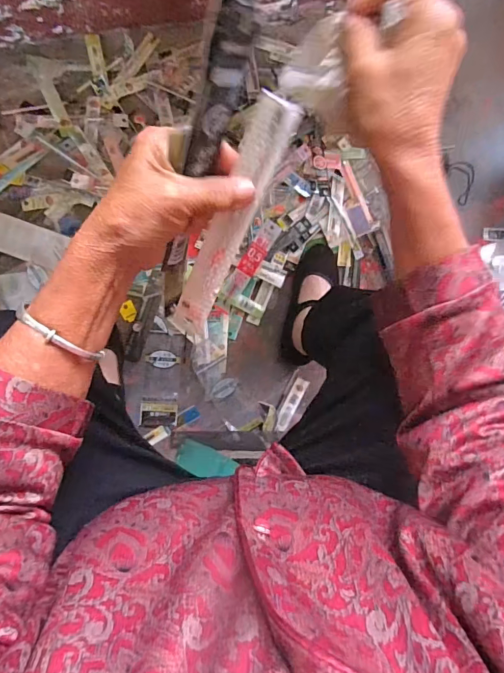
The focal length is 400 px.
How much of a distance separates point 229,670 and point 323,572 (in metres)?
0.076

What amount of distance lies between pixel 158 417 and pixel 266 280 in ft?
1.059

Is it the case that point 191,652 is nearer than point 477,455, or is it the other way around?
point 191,652

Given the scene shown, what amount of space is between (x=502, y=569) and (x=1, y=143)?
915mm

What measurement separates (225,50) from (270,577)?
263 mm

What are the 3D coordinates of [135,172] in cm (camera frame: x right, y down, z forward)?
(-7.2, -10.1, 23.9)

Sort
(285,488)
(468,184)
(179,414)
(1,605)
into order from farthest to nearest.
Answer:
(468,184) → (179,414) → (285,488) → (1,605)

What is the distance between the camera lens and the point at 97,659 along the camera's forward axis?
179 millimetres

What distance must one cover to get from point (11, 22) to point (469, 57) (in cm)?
98.4

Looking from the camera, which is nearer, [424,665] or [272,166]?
[424,665]

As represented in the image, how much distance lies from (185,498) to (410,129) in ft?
0.927

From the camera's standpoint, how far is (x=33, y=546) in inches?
10.12

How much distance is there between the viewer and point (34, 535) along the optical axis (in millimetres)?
259

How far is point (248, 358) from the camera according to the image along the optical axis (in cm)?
78.1

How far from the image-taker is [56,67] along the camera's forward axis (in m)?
0.734

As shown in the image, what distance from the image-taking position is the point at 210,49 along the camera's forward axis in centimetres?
19.8

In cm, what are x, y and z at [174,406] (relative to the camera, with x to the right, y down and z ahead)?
(-14.3, 12.7, 74.8)

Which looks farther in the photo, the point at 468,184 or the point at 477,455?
the point at 468,184

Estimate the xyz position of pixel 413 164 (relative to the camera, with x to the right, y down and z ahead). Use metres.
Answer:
(0.100, -0.108, 0.249)

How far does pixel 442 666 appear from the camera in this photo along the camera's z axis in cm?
15.9

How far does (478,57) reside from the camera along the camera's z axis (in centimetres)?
92.7

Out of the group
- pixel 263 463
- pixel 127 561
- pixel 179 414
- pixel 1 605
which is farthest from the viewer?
pixel 179 414

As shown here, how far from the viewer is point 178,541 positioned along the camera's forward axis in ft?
0.812
